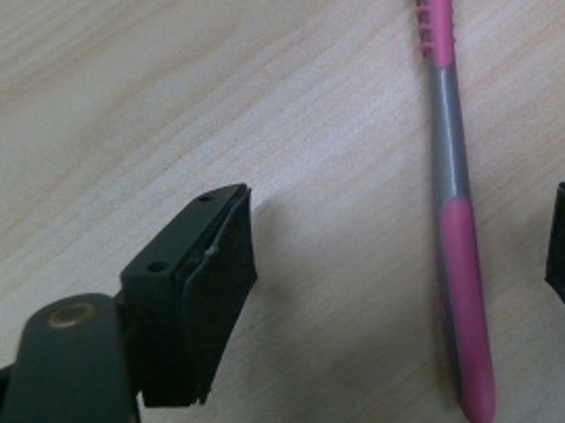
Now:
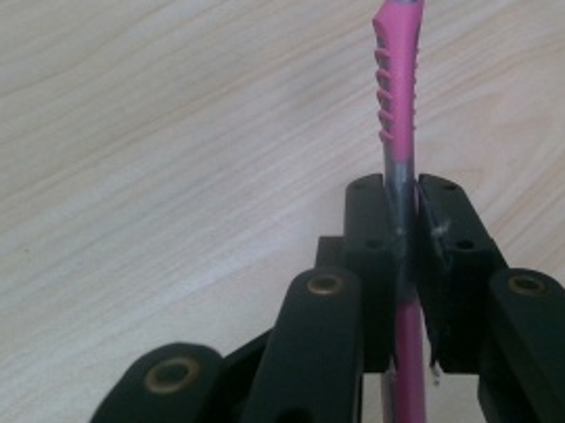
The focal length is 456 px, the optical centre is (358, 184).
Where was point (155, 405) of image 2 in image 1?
on the gripper
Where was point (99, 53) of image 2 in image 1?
out of view
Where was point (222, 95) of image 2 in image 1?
out of view
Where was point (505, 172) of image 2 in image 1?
out of view
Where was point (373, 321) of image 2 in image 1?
on the gripper
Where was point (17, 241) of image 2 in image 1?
out of view
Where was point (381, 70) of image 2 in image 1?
moved
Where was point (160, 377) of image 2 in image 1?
on the gripper
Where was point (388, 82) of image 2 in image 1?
moved
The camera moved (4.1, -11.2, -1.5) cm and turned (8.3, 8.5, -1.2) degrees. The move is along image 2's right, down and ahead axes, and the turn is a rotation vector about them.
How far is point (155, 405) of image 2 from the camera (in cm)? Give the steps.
In image 1: it moves with the camera, so can't triangulate
Depth ≈ 5.2 cm
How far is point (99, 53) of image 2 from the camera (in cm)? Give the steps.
In image 1: out of view, so can't triangulate
Depth ≈ 17.7 cm
